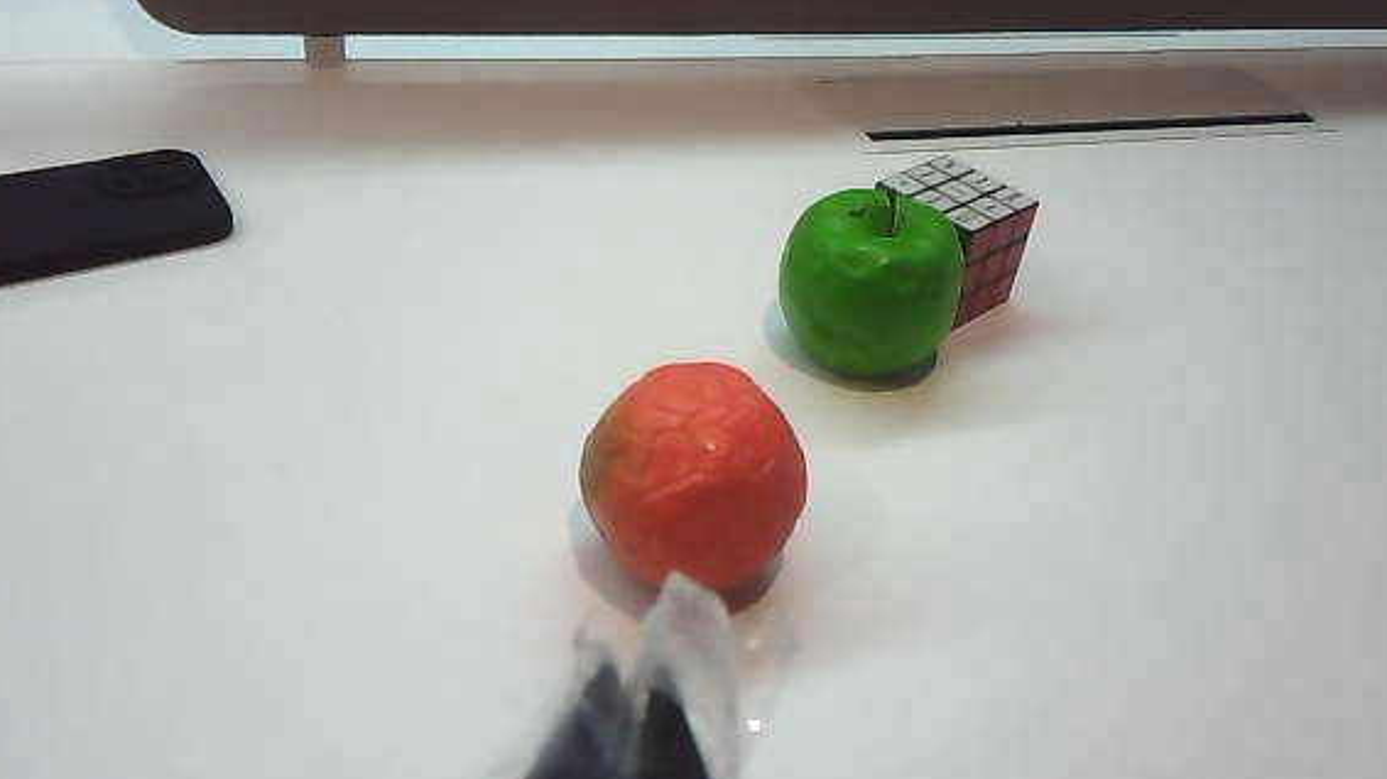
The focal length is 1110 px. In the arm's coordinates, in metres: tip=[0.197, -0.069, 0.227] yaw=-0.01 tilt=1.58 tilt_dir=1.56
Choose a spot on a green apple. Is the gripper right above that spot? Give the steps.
Green apple: at (868, 285)
Going straight down, the gripper lands: below the image
Error right in the image ≈ 0.072 m
Error up in the image ≈ 0.328 m
Image right, in the arm's axes = (cos(yaw), sin(yaw)) = (cos(-0.01), sin(-0.01)) = (1.000, -0.010)
Image up, in the arm's axes = (-sin(yaw), cos(yaw)) = (0.010, 1.000)
Move = error right × image right + error up × image up = 0.072 × (1.000, -0.010) + 0.328 × (0.010, 1.000) = (0.075, 0.327) m
Goal = tip + move = (0.197, -0.069) + (0.075, 0.327) = (0.272, 0.258) m
Length of the move = √(0.075² + 0.327²) = 0.335 m
Lined up (within 0.02 m)? 0.335 ≥ 0.02, so no
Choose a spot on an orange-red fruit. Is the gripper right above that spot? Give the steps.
Orange-red fruit: at (694, 474)
Going straight down, the gripper lands: below the image
Error right in the image ≈ 0.007 m
Error up in the image ≈ 0.200 m
Image right, in the arm's axes = (cos(yaw), sin(yaw)) = (cos(-0.01), sin(-0.01)) = (1.000, -0.010)
Image up, in the arm's axes = (-sin(yaw), cos(yaw)) = (0.010, 1.000)
Move = error right × image right + error up × image up = 0.007 × (1.000, -0.010) + 0.200 × (0.010, 1.000) = (0.009, 0.200) m
Goal = tip + move = (0.197, -0.069) + (0.009, 0.200) = (0.206, 0.131) m
Length of the move = √(0.009² + 0.200²) = 0.200 m
Lined up (within 0.02 m)? 0.200 ≥ 0.02, so no
